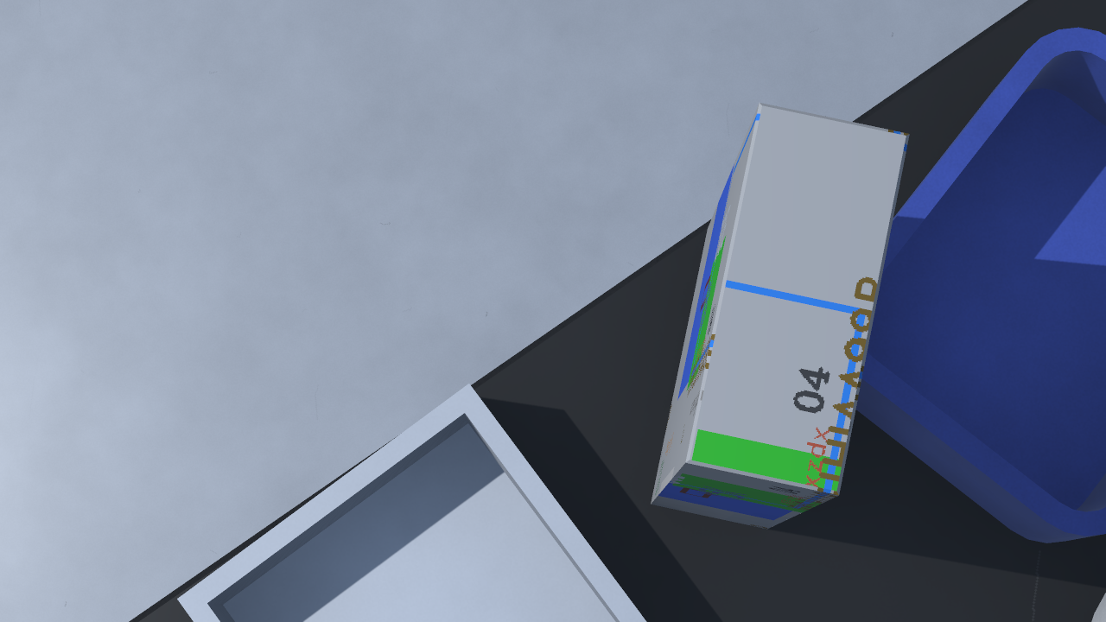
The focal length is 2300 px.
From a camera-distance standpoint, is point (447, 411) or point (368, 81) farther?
point (368, 81)

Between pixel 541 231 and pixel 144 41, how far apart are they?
266 millimetres

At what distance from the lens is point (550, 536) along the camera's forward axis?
70.7cm

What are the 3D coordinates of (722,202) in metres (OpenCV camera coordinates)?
(0.048, -0.030, 0.645)

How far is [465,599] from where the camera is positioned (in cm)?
70.4

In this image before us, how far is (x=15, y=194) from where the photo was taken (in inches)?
54.19

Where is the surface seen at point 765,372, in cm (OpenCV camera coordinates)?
(5.0, 1.5, 54.2)

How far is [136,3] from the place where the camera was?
1393mm

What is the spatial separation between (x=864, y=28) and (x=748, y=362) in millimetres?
882

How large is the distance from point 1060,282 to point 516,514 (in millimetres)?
185

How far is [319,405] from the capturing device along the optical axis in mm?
1360

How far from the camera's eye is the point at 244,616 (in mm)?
703

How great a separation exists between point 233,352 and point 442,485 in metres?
0.673

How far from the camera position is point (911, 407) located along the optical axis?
26.19 inches

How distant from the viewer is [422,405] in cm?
136.0

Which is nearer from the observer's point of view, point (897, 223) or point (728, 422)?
point (728, 422)

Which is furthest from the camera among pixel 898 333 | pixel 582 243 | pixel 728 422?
pixel 582 243
